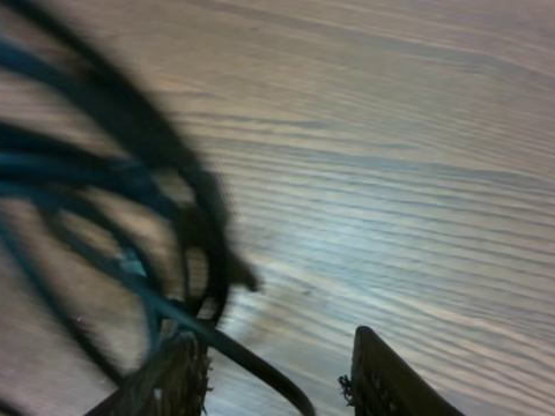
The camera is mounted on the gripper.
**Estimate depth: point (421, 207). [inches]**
11.4 in

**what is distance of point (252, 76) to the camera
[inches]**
12.8 in

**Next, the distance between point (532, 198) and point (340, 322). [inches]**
7.0 in

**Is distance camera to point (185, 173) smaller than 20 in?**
Yes

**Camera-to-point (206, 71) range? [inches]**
12.9 in

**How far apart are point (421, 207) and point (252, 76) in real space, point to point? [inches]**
7.0 in

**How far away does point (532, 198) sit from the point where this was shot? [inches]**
11.3 in

